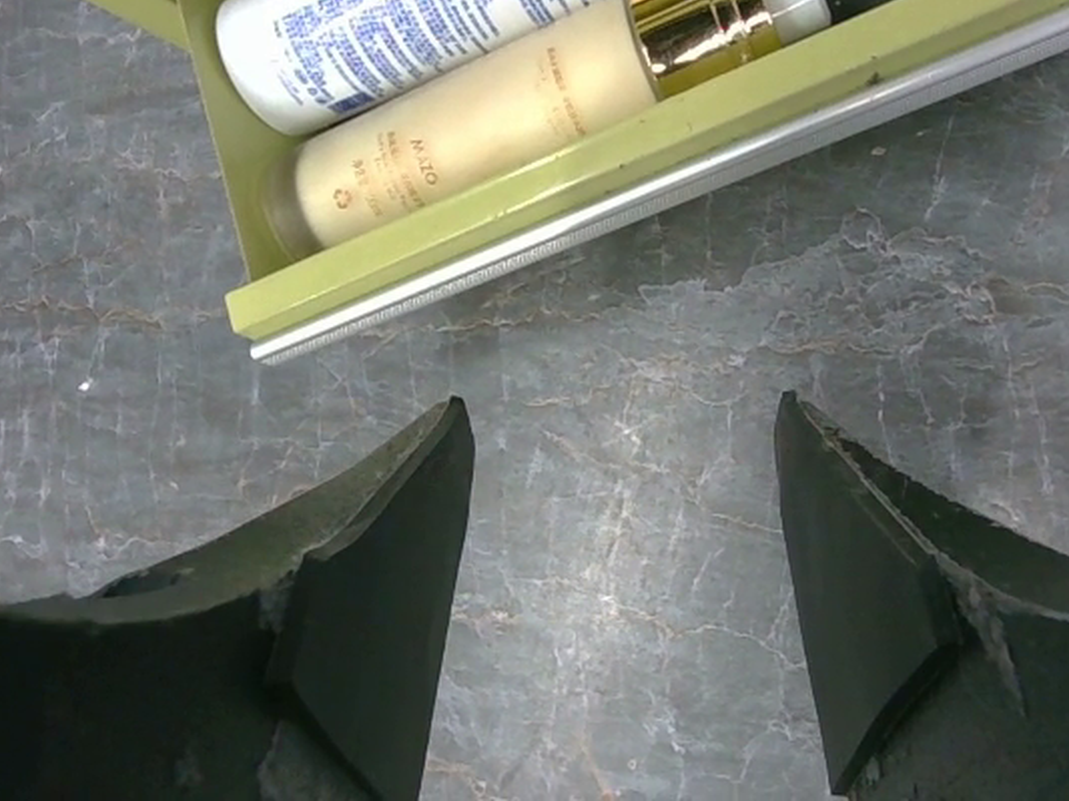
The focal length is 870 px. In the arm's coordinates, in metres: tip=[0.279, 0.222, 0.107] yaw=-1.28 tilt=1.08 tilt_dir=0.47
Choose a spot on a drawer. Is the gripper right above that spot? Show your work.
Drawer: at (749, 99)
Spot straight below the gripper: (741, 436)
Error right in the image ≈ 0.018 m
Error up in the image ≈ 0.067 m
Image right, in the arm's axes = (cos(yaw), sin(yaw)) = (cos(-1.28), sin(-1.28)) = (0.287, -0.958)
Image up, in the arm's axes = (-sin(yaw), cos(yaw)) = (0.958, 0.287)
Move = error right * image right + error up * image up = 0.018 * (0.287, -0.958) + 0.067 * (0.958, 0.287) = (0.069, 0.002) m
Goal = tip + move = (0.279, 0.222) + (0.069, 0.002) = (0.348, 0.224) m
Distance to move = sqrt(0.069^2 + 0.002^2) = 0.069 m
Lined up (within 0.02 m)? 0.069 >= 0.02, so no
